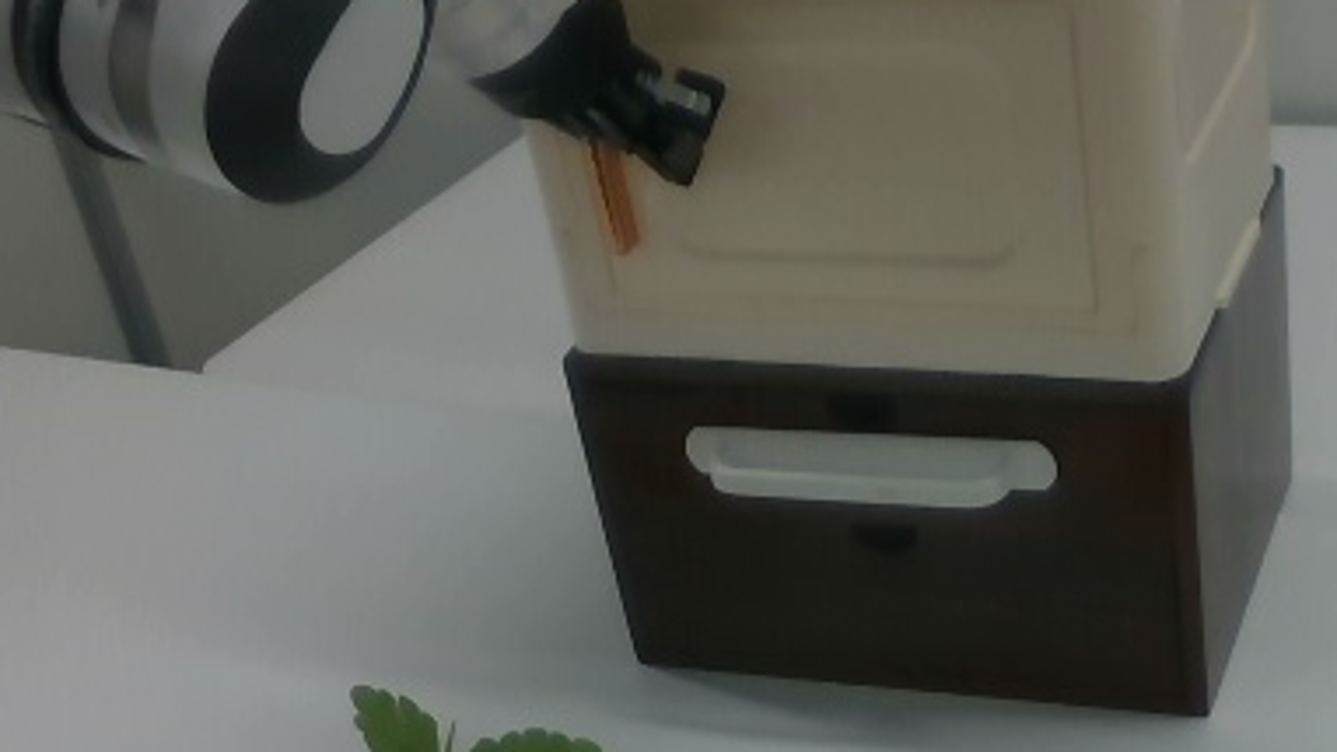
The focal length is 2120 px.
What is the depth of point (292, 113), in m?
0.757
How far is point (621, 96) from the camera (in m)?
0.948
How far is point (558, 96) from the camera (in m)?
0.917
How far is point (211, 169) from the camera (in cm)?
77.6
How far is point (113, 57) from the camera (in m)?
0.765
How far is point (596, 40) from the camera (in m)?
0.910
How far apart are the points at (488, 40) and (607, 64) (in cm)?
7.4
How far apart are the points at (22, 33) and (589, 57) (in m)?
0.229
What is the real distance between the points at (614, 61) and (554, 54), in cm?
3.7
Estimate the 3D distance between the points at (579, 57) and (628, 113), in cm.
6.5
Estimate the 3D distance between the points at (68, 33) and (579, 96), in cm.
22.2
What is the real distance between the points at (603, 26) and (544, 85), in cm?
3.7
